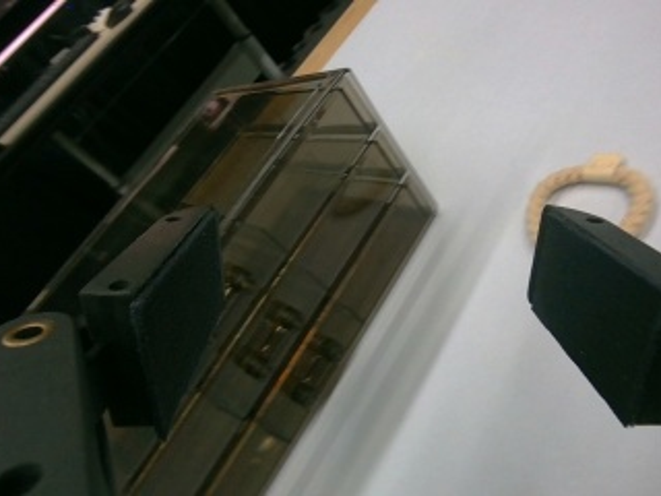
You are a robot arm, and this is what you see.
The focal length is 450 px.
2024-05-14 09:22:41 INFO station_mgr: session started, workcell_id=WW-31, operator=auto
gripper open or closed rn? It's open, with a wide gap between the two fingers.
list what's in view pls A smoky transparent drawer box, a beige braided ring, a white tabletop, two dark gripper fingers and a dark cluttered background.
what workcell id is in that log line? WW-31
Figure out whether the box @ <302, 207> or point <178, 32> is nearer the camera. the box @ <302, 207>
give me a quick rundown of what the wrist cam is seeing A smoky see-through drawer unit sits on a white tabletop, tilted in the frame, with a beige braided ring lying to its right. Two dark gripper fingers come in from the left and right sides. The top left background is dark, with some equipment or furniture that's hard to make out.
